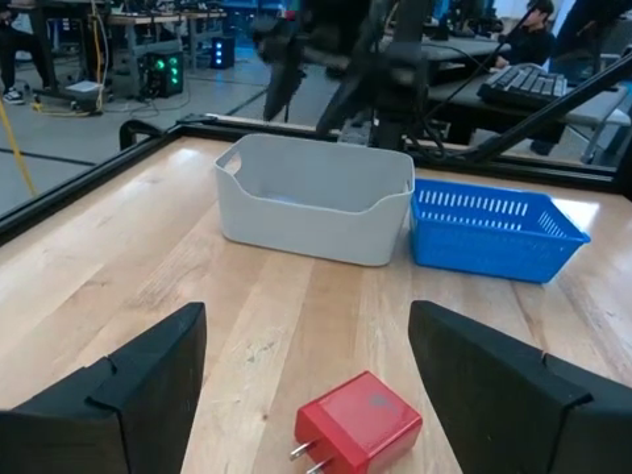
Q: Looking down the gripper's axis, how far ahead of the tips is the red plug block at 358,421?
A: About 8.7 centimeters
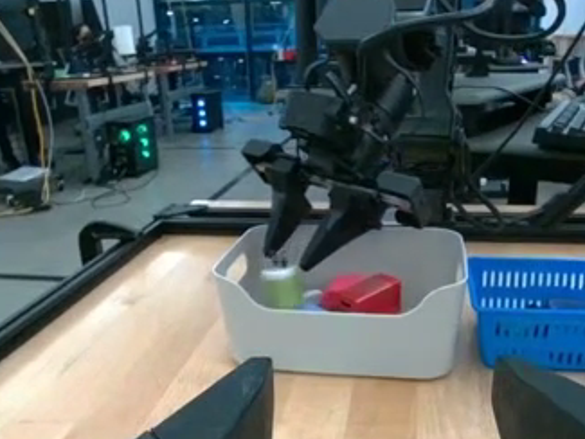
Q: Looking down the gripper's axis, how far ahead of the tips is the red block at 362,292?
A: About 36.5 centimeters
